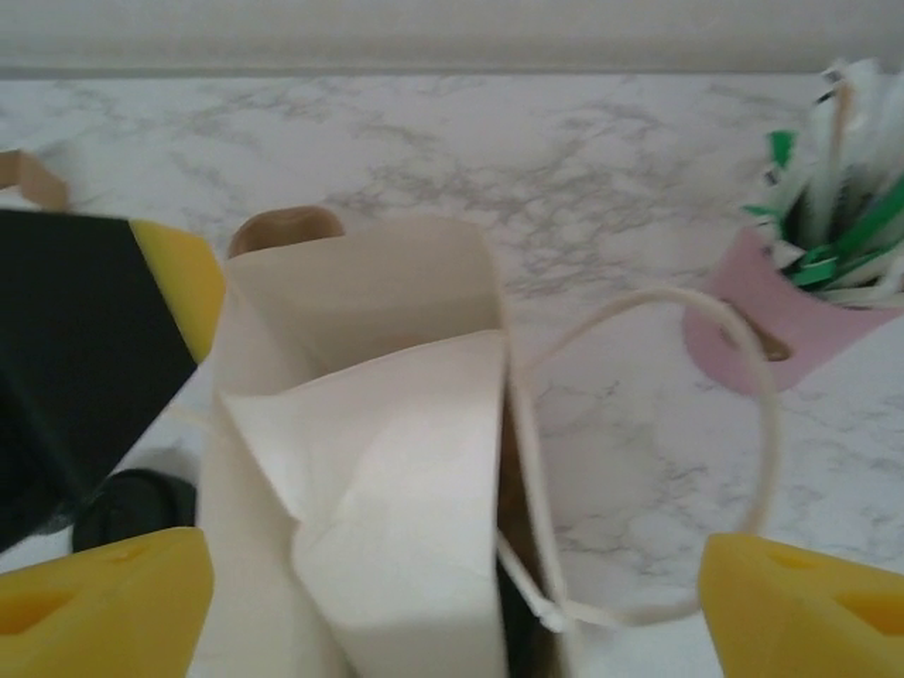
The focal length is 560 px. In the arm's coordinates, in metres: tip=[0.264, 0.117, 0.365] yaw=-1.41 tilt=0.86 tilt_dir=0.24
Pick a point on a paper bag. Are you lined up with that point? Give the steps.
Paper bag: pixel (315, 311)
Spot straight below the gripper: (493, 581)
Error right in the image ~ -0.081 m
Error up in the image ~ 0.120 m
Image right, in the arm's axes = (cos(yaw), sin(yaw)) = (cos(-1.41), sin(-1.41)) = (0.160, -0.987)
Image up, in the arm's axes = (-sin(yaw), cos(yaw)) = (0.987, 0.160)
Move = error right * image right + error up * image up = -0.081 * (0.160, -0.987) + 0.120 * (0.987, 0.160) = (0.105, 0.099) m
Goal = tip + move = (0.264, 0.117) + (0.105, 0.099) = (0.369, 0.216) m
Length of the move = sqrt(0.105**2 + 0.099**2) = 0.144 m
Lined up (within 0.02 m)? 0.144 >= 0.02, so no
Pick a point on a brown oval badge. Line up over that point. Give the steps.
Brown oval badge: pixel (777, 352)
Spot straight below the gripper: (493, 581)
Error right in the image ~ 0.191 m
Error up in the image ~ 0.141 m
Image right, in the arm's axes = (cos(yaw), sin(yaw)) = (cos(-1.41), sin(-1.41)) = (0.160, -0.987)
Image up, in the arm's axes = (-sin(yaw), cos(yaw)) = (0.987, 0.160)
Move = error right * image right + error up * image up = 0.191 * (0.160, -0.987) + 0.141 * (0.987, 0.160) = (0.170, -0.166) m
Goal = tip + move = (0.264, 0.117) + (0.170, -0.166) = (0.434, -0.049) m
Length of the move = sqrt(0.170**2 + (-0.166)**2) = 0.238 m
Already lined up (within 0.02 m)? 0.238 >= 0.02, so no
